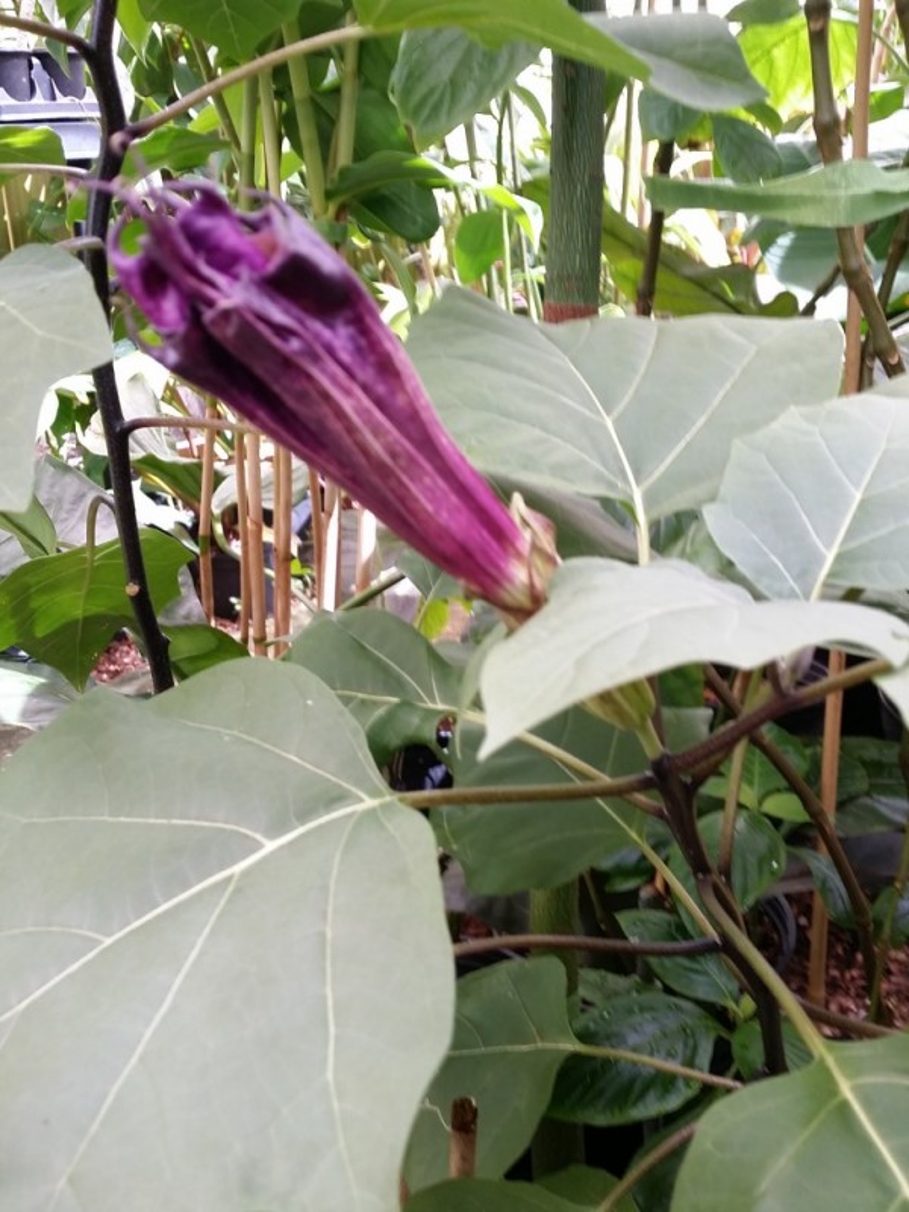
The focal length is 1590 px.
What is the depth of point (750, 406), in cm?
56.9
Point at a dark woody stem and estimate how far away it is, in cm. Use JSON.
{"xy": [720, 903], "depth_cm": 54.4}
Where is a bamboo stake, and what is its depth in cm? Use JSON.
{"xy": [206, 517], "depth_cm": 97.2}
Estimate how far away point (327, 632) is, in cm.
62.8
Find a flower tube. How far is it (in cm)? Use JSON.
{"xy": [323, 379], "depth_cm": 43.1}
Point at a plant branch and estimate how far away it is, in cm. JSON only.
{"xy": [817, 823], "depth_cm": 69.2}
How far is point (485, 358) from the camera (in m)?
0.572
